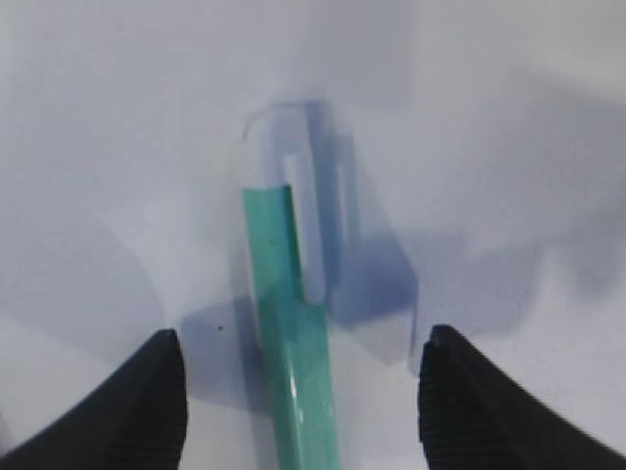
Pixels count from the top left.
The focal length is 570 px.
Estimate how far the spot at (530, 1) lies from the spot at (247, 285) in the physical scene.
3.0 inches.
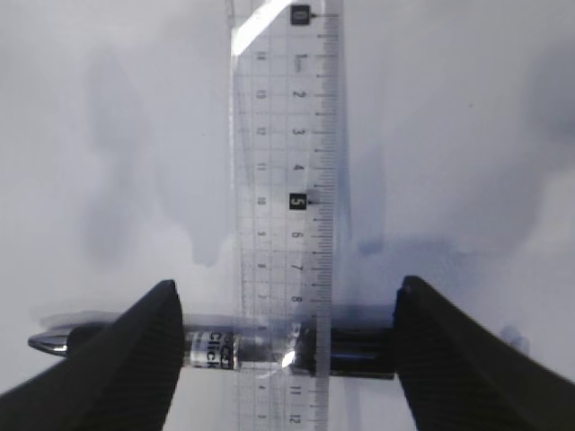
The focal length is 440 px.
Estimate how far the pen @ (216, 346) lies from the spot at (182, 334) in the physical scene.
1.1 inches.
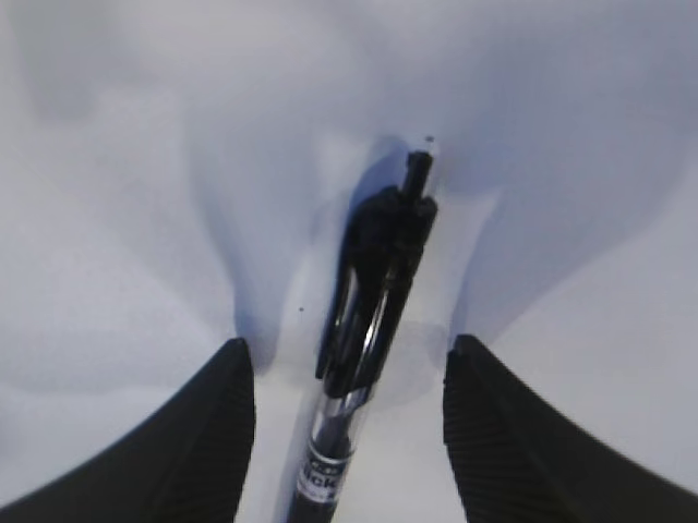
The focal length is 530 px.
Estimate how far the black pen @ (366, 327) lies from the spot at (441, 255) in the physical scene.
0.9 inches.
